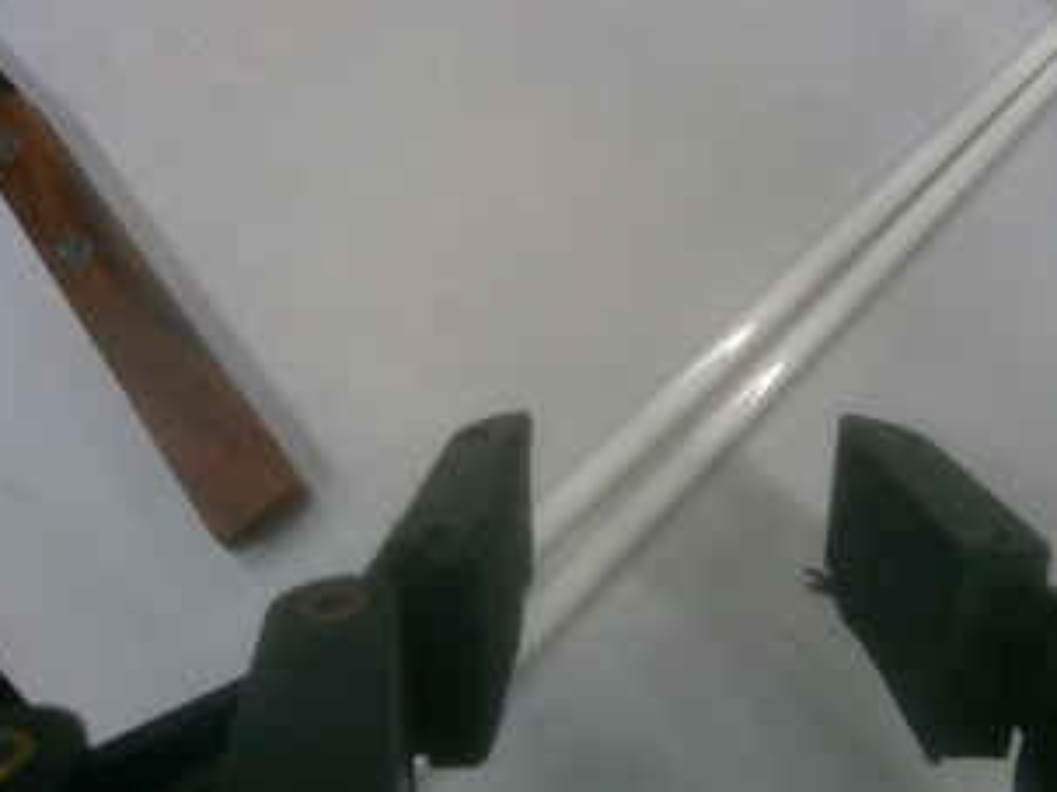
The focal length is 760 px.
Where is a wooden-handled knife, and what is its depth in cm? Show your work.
Position in the image: (225, 458)
Opposite edges: (60, 281), (127, 236)
Size in pixels = sqrt((127 - 60)**2 + (281 - 236)**2) = 81 px
Real size ~ 1.3 cm
Distance from the camera = focal length * real size / size in pixels = 760 * 1.3 / 81 = 12.2 cm
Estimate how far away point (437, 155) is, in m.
0.144
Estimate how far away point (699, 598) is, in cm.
12.8
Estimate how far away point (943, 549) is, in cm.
7.1
